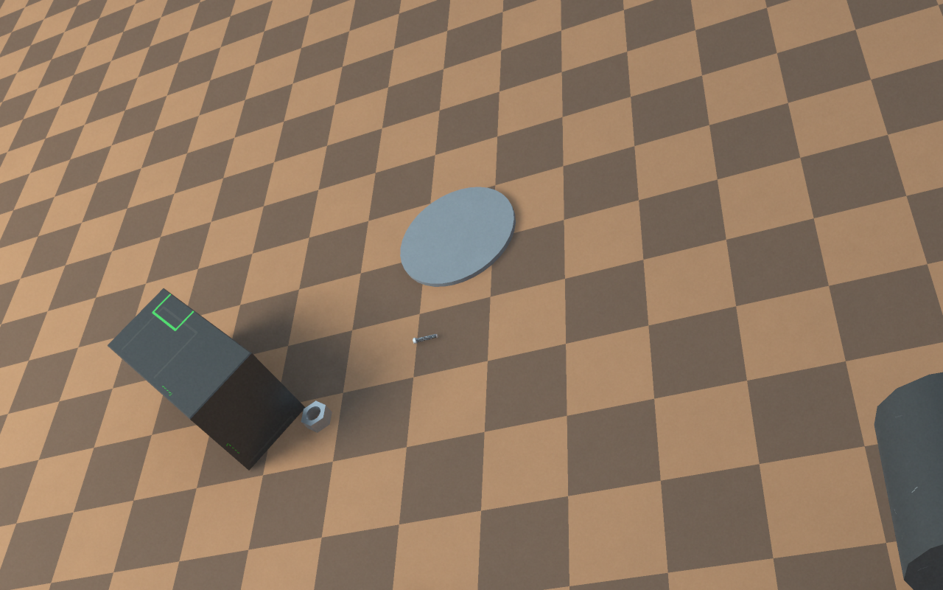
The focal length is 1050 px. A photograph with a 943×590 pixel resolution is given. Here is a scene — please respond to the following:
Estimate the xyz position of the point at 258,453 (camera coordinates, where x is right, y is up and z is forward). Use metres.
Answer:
(-0.160, -0.119, 0.786)

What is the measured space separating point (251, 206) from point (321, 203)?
0.085 metres

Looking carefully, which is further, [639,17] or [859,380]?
[639,17]

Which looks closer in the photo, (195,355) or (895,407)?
(895,407)

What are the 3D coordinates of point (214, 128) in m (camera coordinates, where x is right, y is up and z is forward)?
(-0.273, 0.177, 1.112)

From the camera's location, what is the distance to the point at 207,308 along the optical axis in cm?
92.8

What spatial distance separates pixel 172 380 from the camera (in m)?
0.766

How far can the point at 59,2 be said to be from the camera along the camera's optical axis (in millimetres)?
1505

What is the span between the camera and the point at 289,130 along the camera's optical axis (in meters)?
1.050

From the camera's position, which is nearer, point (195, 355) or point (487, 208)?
point (195, 355)

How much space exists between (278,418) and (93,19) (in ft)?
2.844

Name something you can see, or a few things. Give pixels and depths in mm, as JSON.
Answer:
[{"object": "nut", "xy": [312, 413], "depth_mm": 789}, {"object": "coaster", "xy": [457, 237], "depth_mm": 843}]

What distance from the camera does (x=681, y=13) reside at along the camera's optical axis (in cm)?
90.5

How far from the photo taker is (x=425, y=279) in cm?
82.9

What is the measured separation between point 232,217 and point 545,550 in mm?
504

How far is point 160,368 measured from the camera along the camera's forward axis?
0.781 m

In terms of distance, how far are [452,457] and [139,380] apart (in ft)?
1.103

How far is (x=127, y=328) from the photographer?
0.828 m
